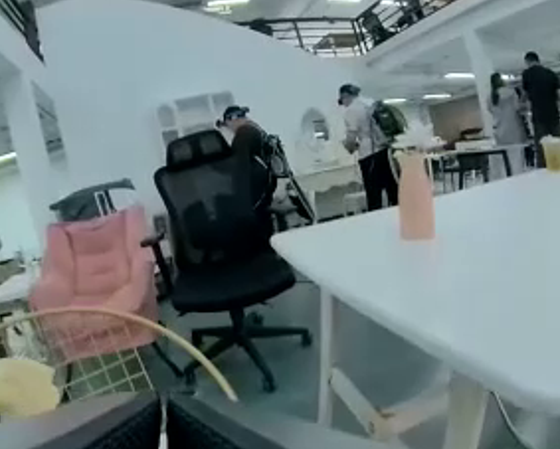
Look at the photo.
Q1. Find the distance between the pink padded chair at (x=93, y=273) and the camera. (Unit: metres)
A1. ~1.446 m

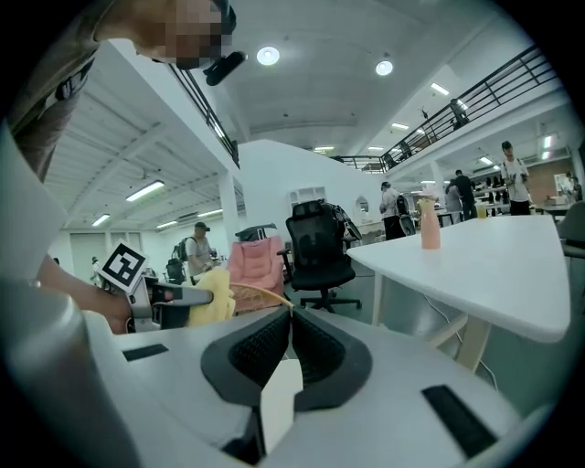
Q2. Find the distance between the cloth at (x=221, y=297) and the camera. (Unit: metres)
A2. ~0.231 m

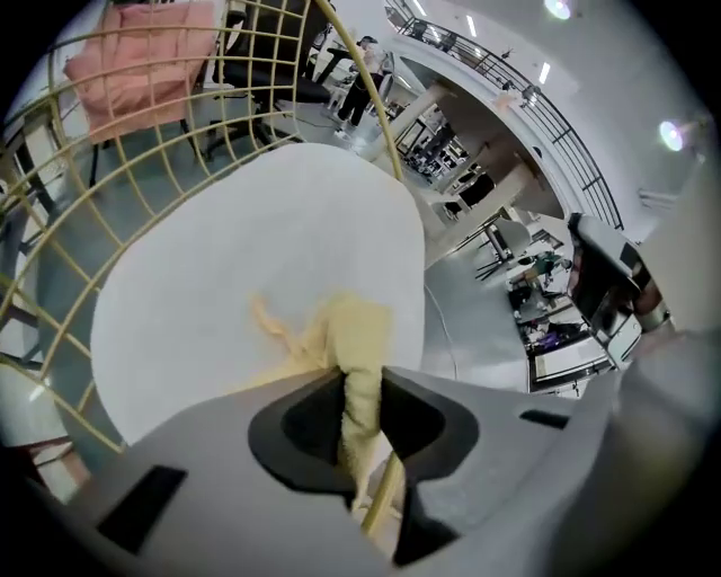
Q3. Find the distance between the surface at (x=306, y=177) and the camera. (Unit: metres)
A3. ~0.195 m

